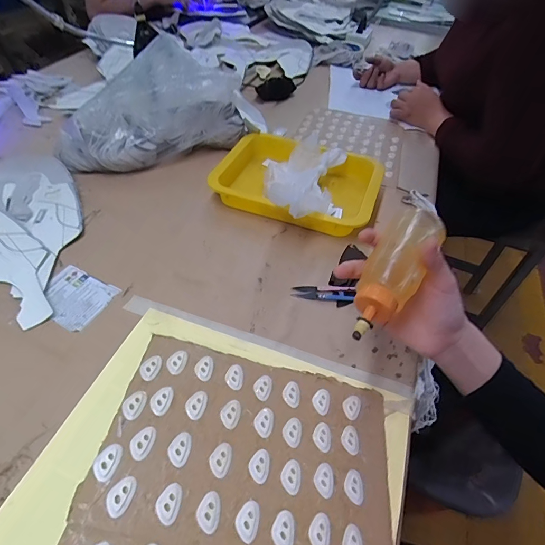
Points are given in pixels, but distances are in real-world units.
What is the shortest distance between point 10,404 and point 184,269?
0.753 ft

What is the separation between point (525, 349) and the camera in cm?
127.3

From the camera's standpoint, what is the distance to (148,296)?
451mm

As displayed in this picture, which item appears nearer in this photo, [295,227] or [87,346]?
[87,346]

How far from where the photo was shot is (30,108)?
730 millimetres

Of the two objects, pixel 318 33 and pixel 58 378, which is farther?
pixel 318 33

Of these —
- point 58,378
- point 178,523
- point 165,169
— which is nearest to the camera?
point 178,523

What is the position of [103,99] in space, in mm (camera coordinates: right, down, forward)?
(-264, -271, 574)

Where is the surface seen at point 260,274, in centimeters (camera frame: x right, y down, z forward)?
(-1.6, 0.3, 48.6)

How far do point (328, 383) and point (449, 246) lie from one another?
1.133 metres

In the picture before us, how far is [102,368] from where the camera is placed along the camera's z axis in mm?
392

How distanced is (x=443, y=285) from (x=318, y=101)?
0.815 m

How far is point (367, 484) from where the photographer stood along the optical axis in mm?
317

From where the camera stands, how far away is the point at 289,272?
1.617 feet

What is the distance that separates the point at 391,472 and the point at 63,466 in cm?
29.5

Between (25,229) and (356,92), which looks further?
(356,92)

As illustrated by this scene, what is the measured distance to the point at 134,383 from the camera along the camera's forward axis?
1.063 feet

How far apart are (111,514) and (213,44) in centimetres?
120.6

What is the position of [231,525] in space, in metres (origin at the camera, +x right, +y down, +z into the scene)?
(-0.030, 0.186, 0.270)

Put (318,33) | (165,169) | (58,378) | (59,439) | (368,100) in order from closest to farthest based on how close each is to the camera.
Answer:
(59,439)
(58,378)
(165,169)
(368,100)
(318,33)

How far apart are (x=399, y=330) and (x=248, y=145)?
430mm

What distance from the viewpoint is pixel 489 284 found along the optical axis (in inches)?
54.52

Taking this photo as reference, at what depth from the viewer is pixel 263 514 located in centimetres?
28.0
